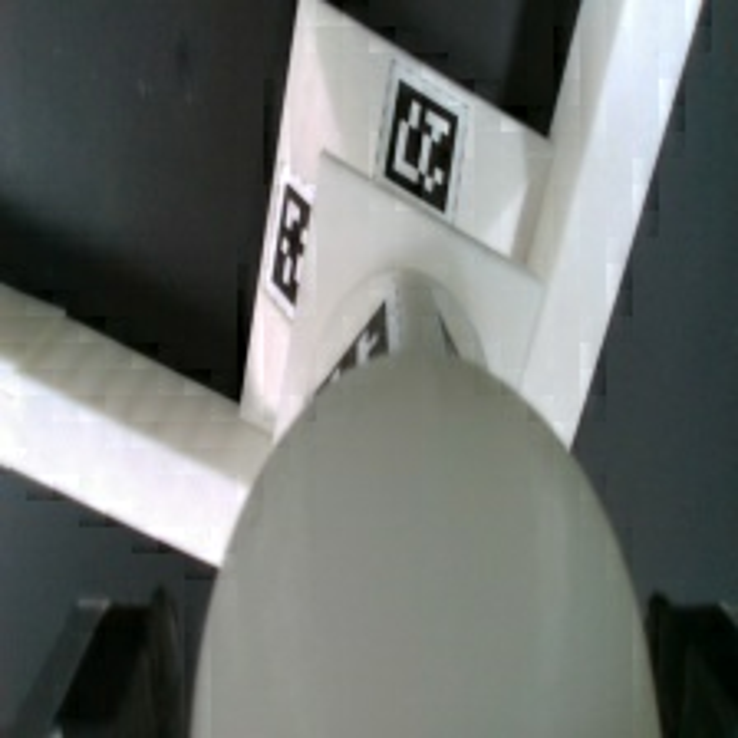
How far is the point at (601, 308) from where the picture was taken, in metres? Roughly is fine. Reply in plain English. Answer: The point at (601, 308) is at a depth of 0.16 m.
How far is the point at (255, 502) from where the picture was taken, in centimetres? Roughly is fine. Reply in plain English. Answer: Relative to the camera, the point at (255, 502) sits at a depth of 7 cm.
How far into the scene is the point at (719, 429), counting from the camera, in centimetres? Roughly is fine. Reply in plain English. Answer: The camera is separated from the point at (719, 429) by 20 cm.
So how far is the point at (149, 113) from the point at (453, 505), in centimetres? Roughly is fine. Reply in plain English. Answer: Measured point to point, the point at (149, 113) and the point at (453, 505) are 15 cm apart.
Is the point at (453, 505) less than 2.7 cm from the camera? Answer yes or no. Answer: no
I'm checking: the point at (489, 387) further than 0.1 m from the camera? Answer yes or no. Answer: no
